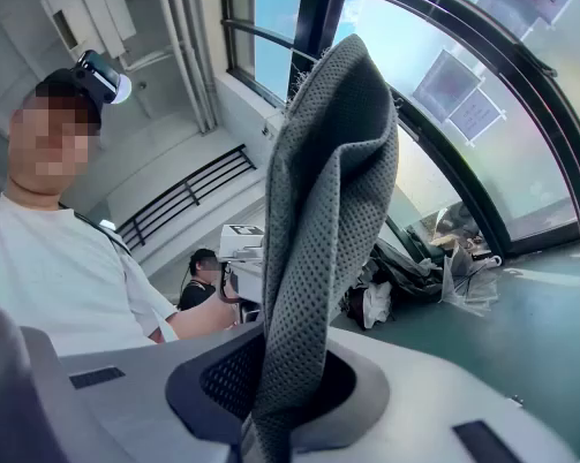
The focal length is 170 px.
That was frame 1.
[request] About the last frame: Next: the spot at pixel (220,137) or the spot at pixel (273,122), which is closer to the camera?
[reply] the spot at pixel (273,122)
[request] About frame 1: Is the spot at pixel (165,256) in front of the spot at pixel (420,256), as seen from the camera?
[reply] no
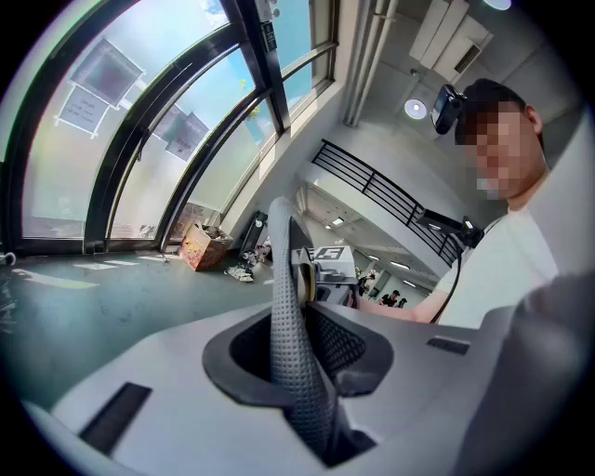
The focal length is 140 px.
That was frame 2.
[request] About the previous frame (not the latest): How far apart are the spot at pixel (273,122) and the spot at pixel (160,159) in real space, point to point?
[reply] 9.0 ft
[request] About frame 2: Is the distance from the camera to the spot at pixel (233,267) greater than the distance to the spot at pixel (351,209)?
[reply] no
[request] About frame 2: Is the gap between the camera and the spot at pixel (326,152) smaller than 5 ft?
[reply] no
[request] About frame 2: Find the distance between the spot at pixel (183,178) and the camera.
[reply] 3.4 ft
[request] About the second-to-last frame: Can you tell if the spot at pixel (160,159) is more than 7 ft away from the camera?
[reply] yes
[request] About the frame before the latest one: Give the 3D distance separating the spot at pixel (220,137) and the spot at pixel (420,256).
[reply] 12.6 ft
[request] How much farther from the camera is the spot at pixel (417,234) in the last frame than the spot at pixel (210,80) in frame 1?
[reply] 2.1 ft
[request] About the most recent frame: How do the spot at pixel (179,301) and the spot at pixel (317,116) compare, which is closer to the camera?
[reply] the spot at pixel (179,301)
